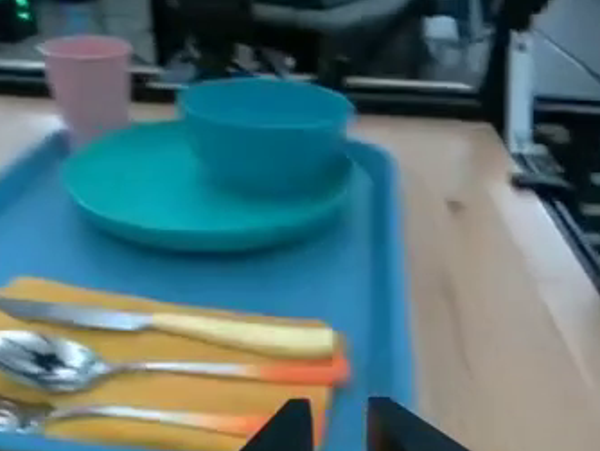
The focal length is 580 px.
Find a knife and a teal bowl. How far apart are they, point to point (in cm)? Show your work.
Knife: at (167, 322), depth: about 35.3 cm
Teal bowl: at (266, 132), depth: about 44.4 cm
Difference across the image: about 15.5 cm
Depth difference = 44.4 - 35.3 = 9.1 cm
Straight-line distance = sqrt(difference across the image^2 + depth difference^2) = sqrt(15.5^2 + 9.1^2) = 18.0 cm
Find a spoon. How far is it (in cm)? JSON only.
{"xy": [61, 360], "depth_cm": 31.5}
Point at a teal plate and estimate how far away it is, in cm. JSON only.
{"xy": [133, 200], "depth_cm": 50.3}
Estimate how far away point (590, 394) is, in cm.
33.3
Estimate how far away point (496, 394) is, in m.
0.330
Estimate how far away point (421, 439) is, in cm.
8.6
